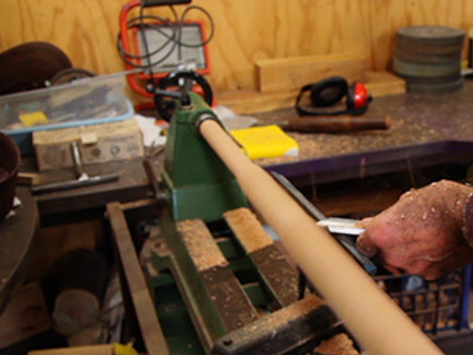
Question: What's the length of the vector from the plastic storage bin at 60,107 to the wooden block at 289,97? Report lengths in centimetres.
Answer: 63

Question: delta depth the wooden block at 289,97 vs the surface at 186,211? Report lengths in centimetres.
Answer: 70

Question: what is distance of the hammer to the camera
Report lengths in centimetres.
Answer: 209

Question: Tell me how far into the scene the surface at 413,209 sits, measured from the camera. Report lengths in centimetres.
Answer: 138

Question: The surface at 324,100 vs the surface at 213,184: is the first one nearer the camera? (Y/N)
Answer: N

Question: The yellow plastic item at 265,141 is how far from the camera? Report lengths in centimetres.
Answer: 219

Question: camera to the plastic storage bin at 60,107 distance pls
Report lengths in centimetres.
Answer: 224

